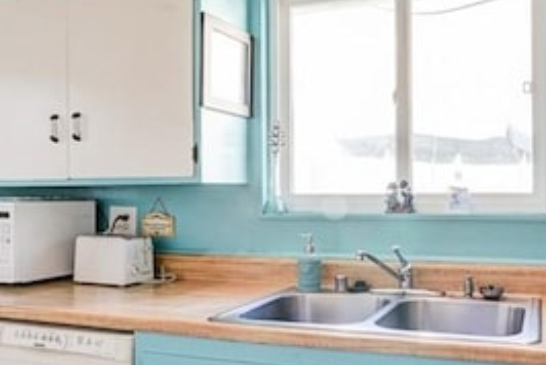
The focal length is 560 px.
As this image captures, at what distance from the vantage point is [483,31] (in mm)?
1923

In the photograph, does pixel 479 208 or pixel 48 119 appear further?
pixel 48 119

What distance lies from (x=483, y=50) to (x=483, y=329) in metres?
0.98

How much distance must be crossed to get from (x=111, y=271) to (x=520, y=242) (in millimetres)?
1476

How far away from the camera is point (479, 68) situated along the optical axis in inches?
76.0

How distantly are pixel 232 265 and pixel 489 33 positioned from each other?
4.26 feet

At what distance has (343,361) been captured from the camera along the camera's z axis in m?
1.33

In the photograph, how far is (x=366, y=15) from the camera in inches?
83.9

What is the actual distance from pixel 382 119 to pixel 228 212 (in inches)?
28.1

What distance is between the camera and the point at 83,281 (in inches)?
88.6

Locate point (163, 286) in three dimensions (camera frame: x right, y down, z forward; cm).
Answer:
(-39, 39, 217)

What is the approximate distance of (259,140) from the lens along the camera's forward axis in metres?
2.24

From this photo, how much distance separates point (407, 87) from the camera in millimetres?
2041

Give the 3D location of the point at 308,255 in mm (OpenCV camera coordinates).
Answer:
(146, 269, 2055)

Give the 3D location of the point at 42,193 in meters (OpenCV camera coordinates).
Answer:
(-1.01, 0.05, 2.74)

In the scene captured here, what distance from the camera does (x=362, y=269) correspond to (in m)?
1.99

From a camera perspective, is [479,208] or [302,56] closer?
[479,208]

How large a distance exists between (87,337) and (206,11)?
111 centimetres

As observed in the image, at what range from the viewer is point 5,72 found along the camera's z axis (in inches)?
92.8

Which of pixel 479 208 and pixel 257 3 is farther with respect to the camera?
pixel 257 3

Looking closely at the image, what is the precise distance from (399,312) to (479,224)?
420 millimetres
